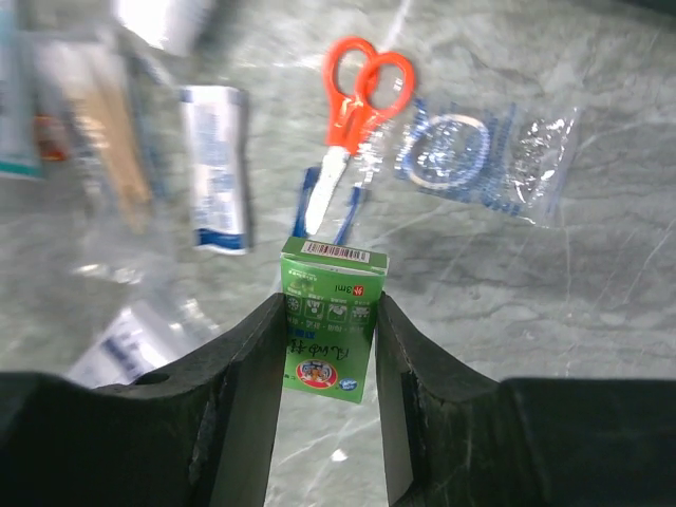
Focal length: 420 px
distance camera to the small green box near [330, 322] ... 14 centimeters
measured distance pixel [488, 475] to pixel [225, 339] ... 7 centimeters
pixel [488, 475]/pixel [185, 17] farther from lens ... pixel [185, 17]
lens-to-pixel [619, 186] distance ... 17 centimeters
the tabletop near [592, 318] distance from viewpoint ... 19 centimeters
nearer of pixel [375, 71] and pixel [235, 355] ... pixel [235, 355]
